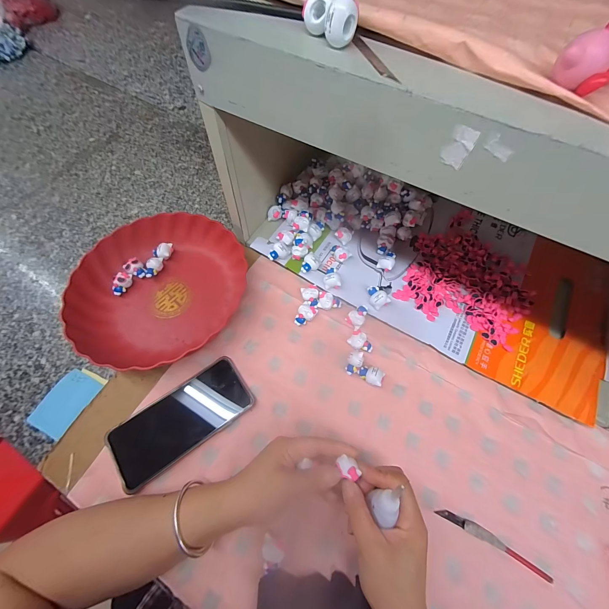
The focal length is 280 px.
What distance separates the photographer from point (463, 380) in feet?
1.226

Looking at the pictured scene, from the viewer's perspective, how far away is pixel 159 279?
0.439 m

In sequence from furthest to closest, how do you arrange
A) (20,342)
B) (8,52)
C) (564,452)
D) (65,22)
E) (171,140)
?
(65,22)
(8,52)
(171,140)
(20,342)
(564,452)

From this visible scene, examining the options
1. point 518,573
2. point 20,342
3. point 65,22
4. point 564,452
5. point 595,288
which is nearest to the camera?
point 518,573

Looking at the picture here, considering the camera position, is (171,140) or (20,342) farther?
(171,140)

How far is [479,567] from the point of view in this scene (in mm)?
291

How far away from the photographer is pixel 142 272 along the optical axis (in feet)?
1.399

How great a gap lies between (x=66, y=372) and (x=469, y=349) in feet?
1.802

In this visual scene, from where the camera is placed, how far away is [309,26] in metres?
0.202

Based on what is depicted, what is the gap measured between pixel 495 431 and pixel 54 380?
0.576 m

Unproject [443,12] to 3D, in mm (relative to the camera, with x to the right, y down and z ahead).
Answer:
(114, -240, 227)

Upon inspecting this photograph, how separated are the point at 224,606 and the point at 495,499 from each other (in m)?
0.312

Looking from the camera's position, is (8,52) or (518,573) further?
(8,52)

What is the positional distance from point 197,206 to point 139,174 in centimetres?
14.6

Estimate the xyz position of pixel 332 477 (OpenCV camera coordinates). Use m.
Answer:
(0.028, 0.171, 0.274)

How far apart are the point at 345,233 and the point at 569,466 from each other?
1.379 feet

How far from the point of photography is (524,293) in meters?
0.421

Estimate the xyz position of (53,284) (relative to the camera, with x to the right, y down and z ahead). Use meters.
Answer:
(-0.391, -0.032, 0.431)

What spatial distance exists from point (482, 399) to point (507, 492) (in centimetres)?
10.4

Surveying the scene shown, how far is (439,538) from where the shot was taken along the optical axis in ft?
0.986

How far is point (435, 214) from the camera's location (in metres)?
0.498

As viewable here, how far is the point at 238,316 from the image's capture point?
40.3cm
